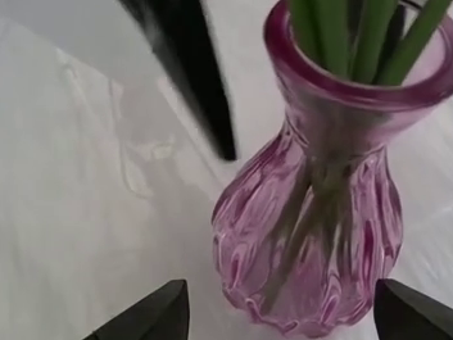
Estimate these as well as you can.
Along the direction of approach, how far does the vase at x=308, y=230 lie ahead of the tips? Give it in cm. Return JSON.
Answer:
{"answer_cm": 1.0}
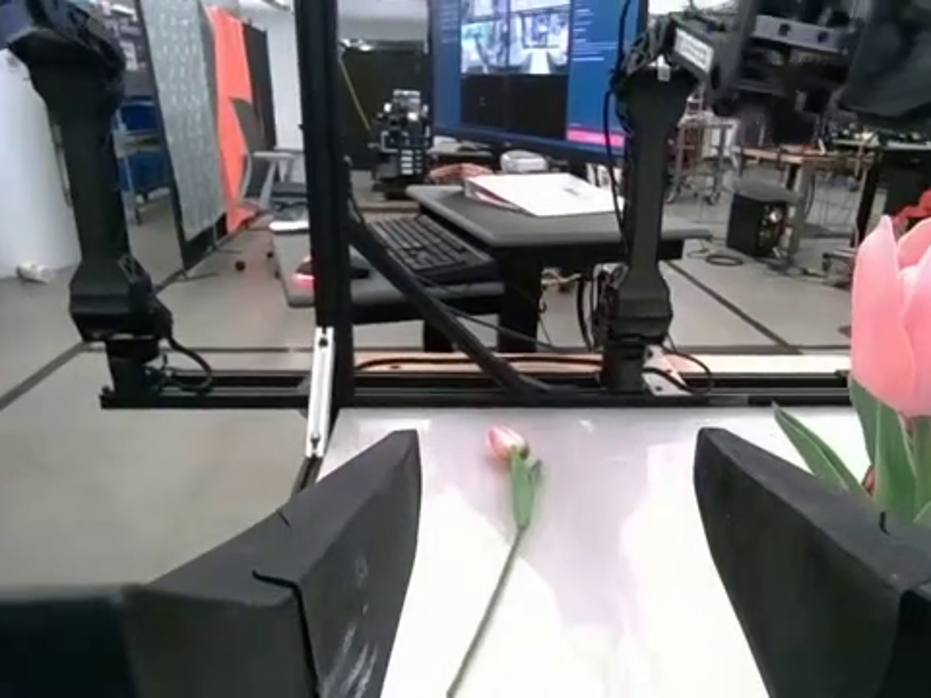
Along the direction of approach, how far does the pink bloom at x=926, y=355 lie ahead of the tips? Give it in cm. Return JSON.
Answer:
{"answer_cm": 3.6}
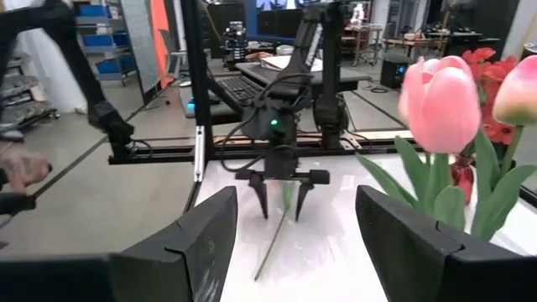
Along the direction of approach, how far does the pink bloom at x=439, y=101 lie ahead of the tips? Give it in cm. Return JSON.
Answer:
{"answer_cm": 3.4}
